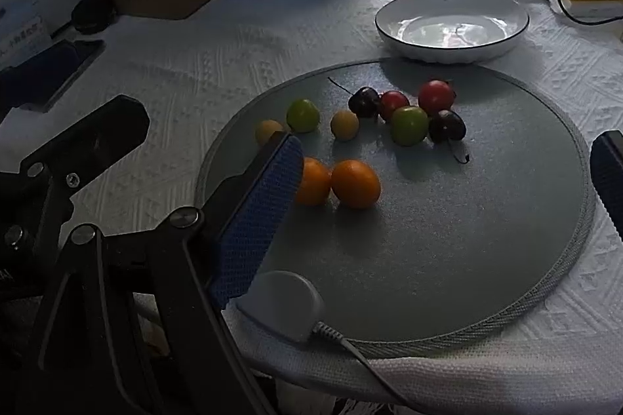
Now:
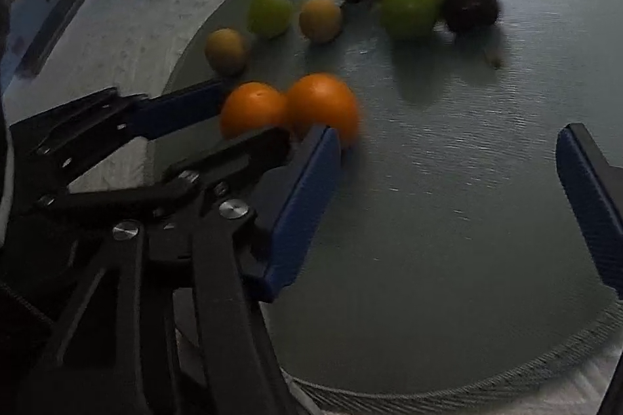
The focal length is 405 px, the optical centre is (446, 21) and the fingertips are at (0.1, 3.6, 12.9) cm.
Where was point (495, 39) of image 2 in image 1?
[461, 148]
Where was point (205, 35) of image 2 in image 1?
[248, 122]
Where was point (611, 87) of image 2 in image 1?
[531, 179]
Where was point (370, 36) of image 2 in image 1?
[378, 140]
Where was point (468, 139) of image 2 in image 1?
[446, 204]
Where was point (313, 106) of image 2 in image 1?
[354, 178]
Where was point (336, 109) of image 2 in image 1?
[369, 181]
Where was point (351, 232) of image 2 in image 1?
[377, 252]
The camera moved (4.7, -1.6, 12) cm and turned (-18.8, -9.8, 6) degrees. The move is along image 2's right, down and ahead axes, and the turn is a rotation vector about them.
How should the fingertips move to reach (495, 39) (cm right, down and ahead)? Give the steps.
Same point in image 1: (461, 148)
Lens distortion: small
Without the rotation = (461, 148) rotated by (18.8, 9.8, -6) degrees = (536, 7)
Parallax in x = 536 - 495 = 41 px
Pixels from centre = 536 - 446 = 90 px
Depth = (focal length * move right - pixels from centre * move ahead) / parallax = (405 * 4.7 - 90 * 12) / 41 = (1903.5 - 1080) / 41 = 823.5 / 41 = 20.1 cm
Right of the camera = (x - centre x) * depth / focal length = (495 - 446) * 20.1 / 405 = 2.4 cm
Down from the camera = (y - centre y) * depth / focal length = (39 - 21) * 20.1 / 405 = 0.9 cm
Offset = (right, down, depth) - fingertips = (2.4, 0.9, 20.1) - (0.1, 3.6, 12.9) = (2.3, -2.7, 7.2) cm
If I closed now, would that point be between the fingertips? no
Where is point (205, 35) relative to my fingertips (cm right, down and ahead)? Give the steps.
Same point in image 1: (248, 122)
Lens distortion: significant, but it mostly cancels in the depth
Without the rotation = (248, 122) rotated by (18.8, 9.8, -6) degrees = (337, 0)
Parallax in x = 337 - 205 = 132 px
Pixels from centre = 337 - 446 = -109 px
Depth = (focal length * move right - pixels from centre * move ahead) / parallax = (405 * 4.7 - (-109) * 12) / 132 = (1903.5 - (-1308)) / 132 = 3211.5 / 132 = 24.3 cm
Right of the camera ~ -16.6 cm
Down from the camera ~ 1.0 cm
Offset = (right, down, depth) - fingertips = (-16.6, 1.0, 24.3) - (0.1, 3.6, 12.9) = (-16.7, -2.6, 11.4) cm
If I closed now, would that point be between the fingertips? no
